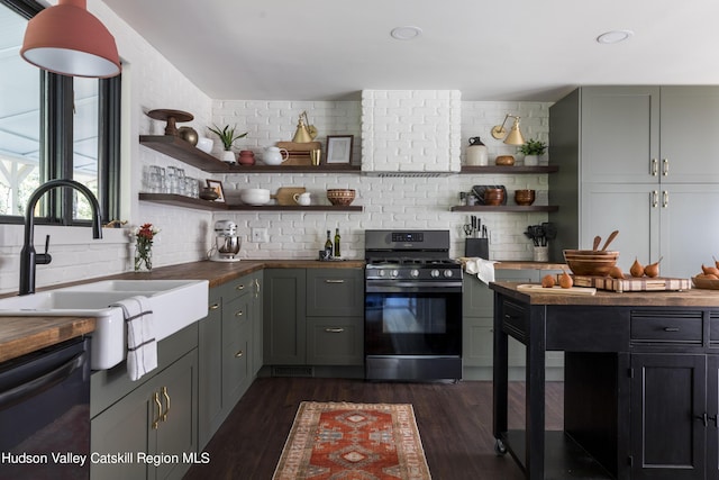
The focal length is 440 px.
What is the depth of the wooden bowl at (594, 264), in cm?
209.4
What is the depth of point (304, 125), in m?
4.06
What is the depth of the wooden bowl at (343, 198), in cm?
398.4
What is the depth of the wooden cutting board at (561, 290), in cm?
191.4
